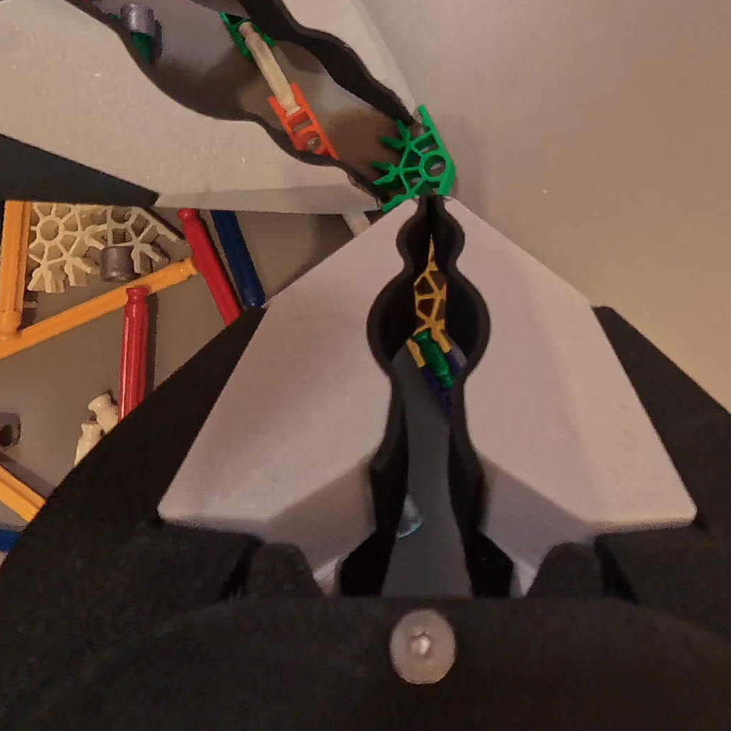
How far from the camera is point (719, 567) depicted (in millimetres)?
61

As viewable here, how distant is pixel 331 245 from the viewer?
16.6 centimetres

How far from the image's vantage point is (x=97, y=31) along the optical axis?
0.313ft

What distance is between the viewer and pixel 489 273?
0.100 meters

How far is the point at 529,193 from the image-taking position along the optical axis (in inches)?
5.93

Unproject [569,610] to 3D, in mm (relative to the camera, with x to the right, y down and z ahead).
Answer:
(19, 21, 56)

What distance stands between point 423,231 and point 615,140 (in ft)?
0.230

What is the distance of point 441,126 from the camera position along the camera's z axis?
0.154 metres

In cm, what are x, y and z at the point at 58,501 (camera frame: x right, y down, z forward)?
(-3.4, 1.4, 7.4)

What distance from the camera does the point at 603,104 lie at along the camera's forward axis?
14.2cm

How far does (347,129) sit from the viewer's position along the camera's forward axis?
16.1 centimetres

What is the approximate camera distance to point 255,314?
9.6 cm

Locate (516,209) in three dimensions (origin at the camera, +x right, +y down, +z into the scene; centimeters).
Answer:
(4.4, -4.6, 15.2)

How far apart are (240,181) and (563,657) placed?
10.4cm
